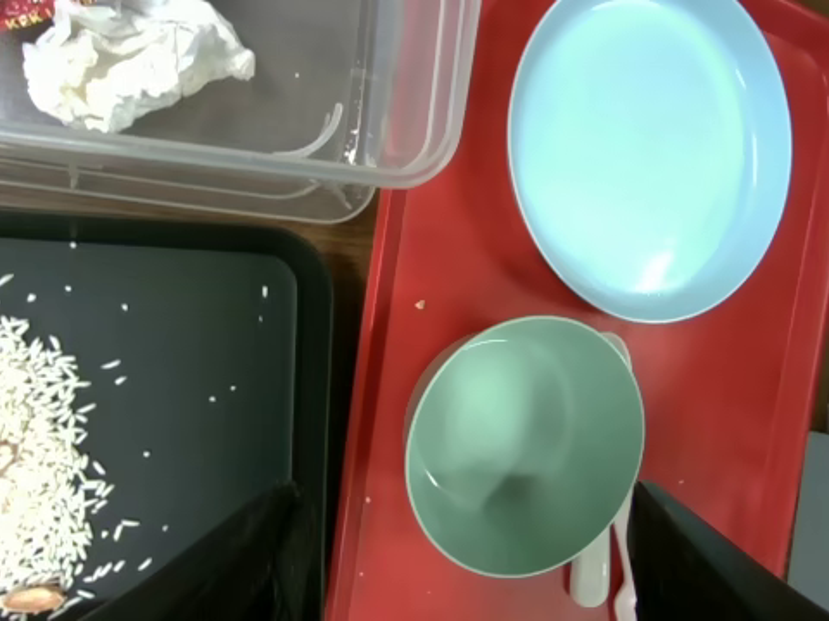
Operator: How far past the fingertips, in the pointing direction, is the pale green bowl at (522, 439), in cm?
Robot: 17
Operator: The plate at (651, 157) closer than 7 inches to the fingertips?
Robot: no
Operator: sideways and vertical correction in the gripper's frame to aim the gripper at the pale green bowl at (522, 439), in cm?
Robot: right: 3, then down: 12
